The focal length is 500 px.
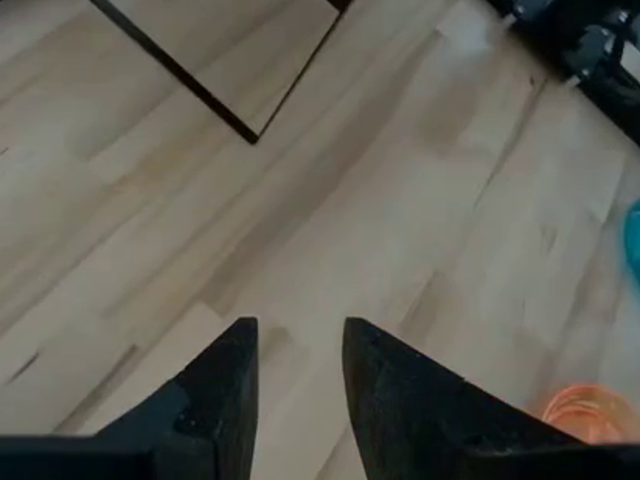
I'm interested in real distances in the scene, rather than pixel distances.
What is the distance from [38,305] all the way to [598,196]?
57.4 centimetres

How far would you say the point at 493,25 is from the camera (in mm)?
628

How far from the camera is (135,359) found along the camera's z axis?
29.5 centimetres

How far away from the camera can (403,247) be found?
1.415 feet

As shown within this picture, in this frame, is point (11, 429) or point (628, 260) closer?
point (11, 429)

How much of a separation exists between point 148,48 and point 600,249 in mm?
487

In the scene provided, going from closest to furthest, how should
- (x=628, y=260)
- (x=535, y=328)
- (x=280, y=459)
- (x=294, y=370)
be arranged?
(x=280, y=459)
(x=294, y=370)
(x=535, y=328)
(x=628, y=260)

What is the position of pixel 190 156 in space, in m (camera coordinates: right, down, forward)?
(-0.097, -0.062, 0.368)

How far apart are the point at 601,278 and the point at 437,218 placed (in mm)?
205

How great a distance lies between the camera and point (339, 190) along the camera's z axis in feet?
1.387

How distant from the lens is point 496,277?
0.470 m

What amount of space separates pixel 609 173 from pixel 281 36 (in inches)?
16.35

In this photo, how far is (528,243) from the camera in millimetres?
510

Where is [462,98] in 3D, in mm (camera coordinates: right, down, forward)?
(145, -146, 546)

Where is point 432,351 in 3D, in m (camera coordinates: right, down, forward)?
(0.087, 0.088, 0.406)

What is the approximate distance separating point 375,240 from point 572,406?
0.226 meters

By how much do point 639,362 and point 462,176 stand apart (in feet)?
0.824

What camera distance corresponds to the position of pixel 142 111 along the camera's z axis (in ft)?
1.191

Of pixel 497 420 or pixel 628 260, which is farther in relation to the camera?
pixel 628 260

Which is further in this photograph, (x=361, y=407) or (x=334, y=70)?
(x=334, y=70)

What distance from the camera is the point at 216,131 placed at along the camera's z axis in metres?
0.387

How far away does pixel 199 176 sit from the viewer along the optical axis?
366 millimetres

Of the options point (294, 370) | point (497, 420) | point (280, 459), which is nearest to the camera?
point (497, 420)
